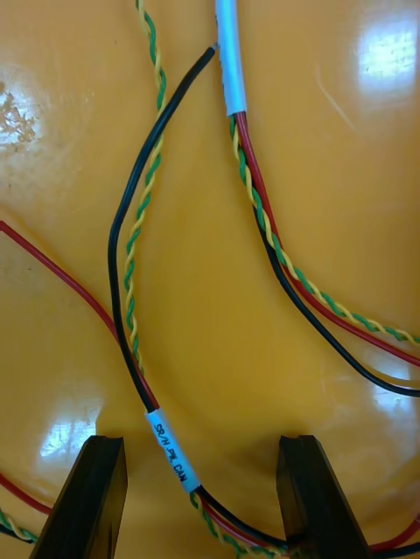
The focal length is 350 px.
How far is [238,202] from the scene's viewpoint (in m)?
0.083

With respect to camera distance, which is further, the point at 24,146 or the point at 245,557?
the point at 245,557

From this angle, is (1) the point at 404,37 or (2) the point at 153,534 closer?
(1) the point at 404,37

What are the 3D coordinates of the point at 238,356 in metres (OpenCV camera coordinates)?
(0.010, 0.021, 0.093)

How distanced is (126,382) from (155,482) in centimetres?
3.5

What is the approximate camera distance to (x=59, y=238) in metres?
0.087

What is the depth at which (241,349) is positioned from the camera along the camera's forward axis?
0.305 ft

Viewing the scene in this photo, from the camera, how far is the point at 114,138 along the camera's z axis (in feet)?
0.263

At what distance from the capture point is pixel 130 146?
81 millimetres

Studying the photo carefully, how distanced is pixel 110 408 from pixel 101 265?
0.138 feet

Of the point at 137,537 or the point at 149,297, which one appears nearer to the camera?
the point at 149,297

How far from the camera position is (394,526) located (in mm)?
106

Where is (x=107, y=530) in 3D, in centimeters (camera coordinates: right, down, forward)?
(-2.3, 6.0, 8.1)

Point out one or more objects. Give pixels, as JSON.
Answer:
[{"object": "labelled black cable", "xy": [112, 249]}]

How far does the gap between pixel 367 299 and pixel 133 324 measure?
0.199 feet

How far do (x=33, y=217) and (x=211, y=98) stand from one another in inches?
2.03

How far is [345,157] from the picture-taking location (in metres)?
0.080

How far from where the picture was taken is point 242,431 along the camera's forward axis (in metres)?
0.099
